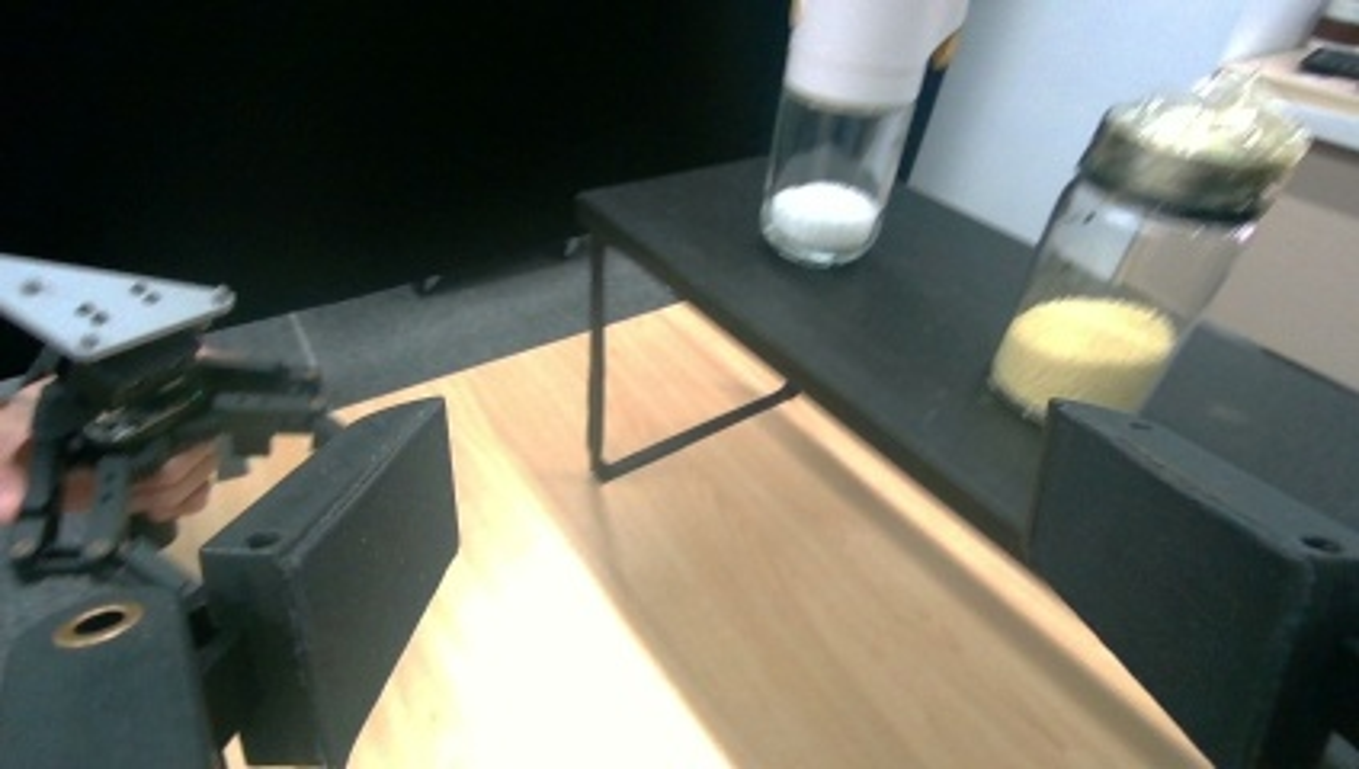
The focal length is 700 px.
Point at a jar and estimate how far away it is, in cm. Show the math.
Position in the image: (1190, 155)
Edge pixels: (1060, 199), (1212, 294)
Apparent size = sqrt((1212 - 1060)^2 + (294 - 199)^2) = 179 px
Real size ≈ 6.2 cm
Depth = focal length * real size / apparent size = 700 * 6.2 / 179 = 24.2 cm
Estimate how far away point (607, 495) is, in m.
0.58
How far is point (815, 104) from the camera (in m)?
0.31
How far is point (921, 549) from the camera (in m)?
0.56
